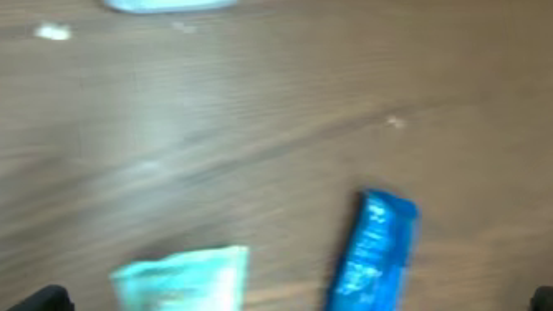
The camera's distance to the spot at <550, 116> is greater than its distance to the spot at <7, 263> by 14.8 cm.
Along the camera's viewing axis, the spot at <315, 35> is 43.2 cm out.
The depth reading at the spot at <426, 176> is 45.7 cm.
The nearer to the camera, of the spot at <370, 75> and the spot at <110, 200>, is the spot at <110, 200>.
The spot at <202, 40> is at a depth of 40.3 cm.
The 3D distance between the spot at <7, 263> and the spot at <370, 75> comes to 30.1 cm.
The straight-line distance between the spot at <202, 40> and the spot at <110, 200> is 13.5 cm.
